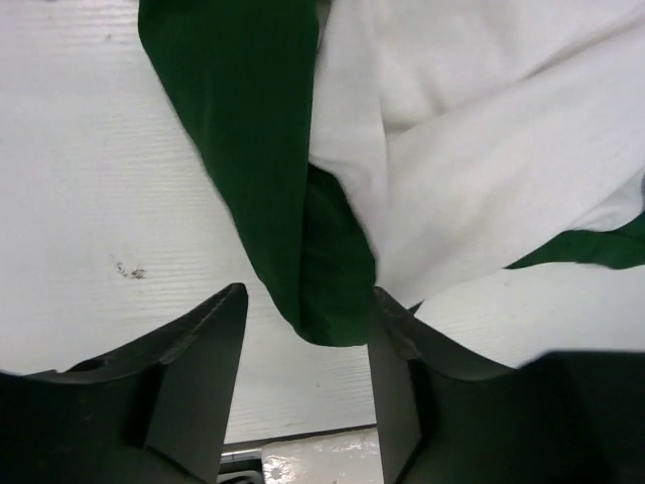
### What distance is pixel 179,412 from the camera at?
about 3.2 in

### For this photo, is pixel 613,106 or pixel 363,409 closer to the camera?
pixel 613,106

### Pixel 300,424 to pixel 179,412, how far?
about 9.1 in

